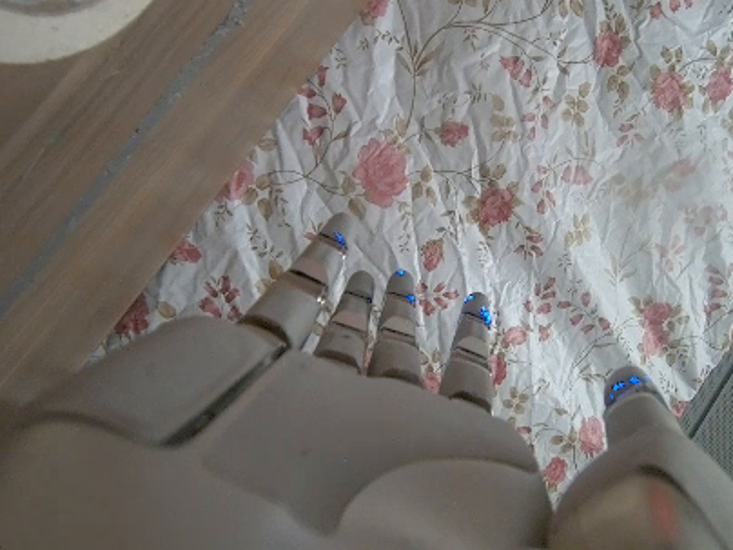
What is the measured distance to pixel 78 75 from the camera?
22.4cm

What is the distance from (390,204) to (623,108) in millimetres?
392

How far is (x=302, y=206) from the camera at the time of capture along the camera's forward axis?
0.575 m

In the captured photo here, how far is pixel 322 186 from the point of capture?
1.890 ft

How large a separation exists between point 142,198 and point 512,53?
1.618 ft

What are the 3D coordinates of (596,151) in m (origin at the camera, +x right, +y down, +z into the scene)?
(0.364, -0.182, 0.591)

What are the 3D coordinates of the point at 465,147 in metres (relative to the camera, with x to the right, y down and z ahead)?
(0.148, -0.173, 0.584)

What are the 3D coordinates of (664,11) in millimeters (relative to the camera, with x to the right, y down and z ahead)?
(451, -370, 550)

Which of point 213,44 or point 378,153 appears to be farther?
point 378,153

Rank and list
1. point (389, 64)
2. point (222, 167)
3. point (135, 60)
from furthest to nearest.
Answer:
point (389, 64), point (222, 167), point (135, 60)

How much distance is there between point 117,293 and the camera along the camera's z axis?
0.478 m

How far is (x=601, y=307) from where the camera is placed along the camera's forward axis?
61.8 cm

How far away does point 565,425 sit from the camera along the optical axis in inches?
25.08

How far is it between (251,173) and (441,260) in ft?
0.911

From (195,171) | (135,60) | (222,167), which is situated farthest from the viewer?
(222,167)

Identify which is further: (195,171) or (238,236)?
(238,236)

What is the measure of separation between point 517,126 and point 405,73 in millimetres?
176

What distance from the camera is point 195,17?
0.876 ft

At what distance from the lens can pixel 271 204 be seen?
0.572 metres

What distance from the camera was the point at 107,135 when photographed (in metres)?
0.277

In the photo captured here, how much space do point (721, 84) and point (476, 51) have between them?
1.362 ft

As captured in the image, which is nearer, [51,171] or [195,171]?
[51,171]

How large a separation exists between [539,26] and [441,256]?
1.113 feet
